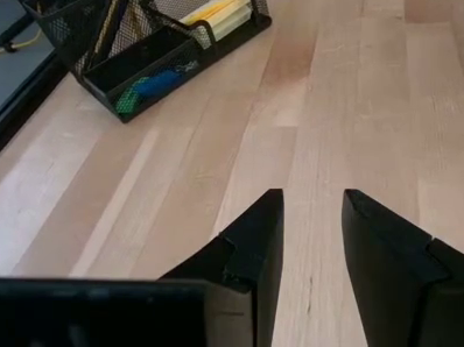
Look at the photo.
The gap between the jaw tips and the organizer at [138, 39] is about 365mm.
